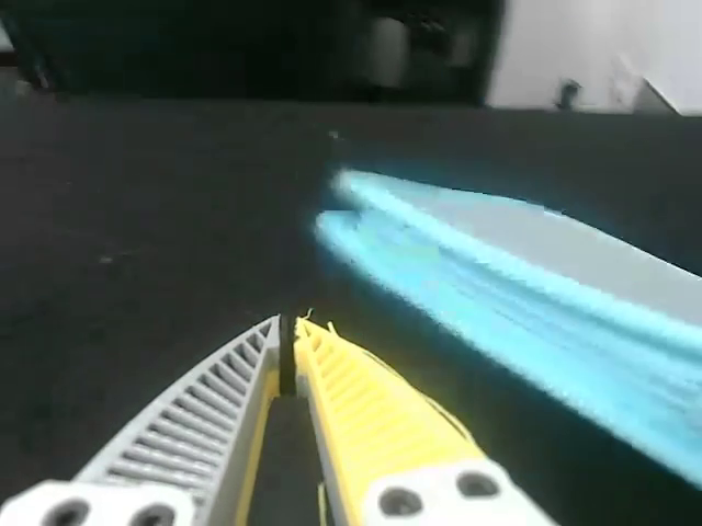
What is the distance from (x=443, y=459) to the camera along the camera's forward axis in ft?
0.274

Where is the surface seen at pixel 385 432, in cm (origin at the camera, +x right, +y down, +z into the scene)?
(0.9, 3.2, 9.2)

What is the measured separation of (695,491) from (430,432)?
0.571ft

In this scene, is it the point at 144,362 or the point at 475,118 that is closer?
the point at 144,362

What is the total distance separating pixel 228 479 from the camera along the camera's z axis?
0.087 m

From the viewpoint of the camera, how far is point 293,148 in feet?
1.274

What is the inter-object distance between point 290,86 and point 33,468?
0.553 meters

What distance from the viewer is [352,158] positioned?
37.7 centimetres

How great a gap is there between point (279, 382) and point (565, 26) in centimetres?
158.1

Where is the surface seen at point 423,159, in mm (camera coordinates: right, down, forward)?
(64, -74, 375)

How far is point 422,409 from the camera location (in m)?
0.096

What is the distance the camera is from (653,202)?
1.100 feet

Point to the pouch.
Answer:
(527, 285)

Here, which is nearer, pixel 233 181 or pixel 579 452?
pixel 579 452

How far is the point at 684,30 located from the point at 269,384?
55.29 inches

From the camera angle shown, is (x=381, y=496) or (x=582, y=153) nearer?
(x=381, y=496)

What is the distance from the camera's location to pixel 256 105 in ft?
1.438

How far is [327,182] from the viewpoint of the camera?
356 mm
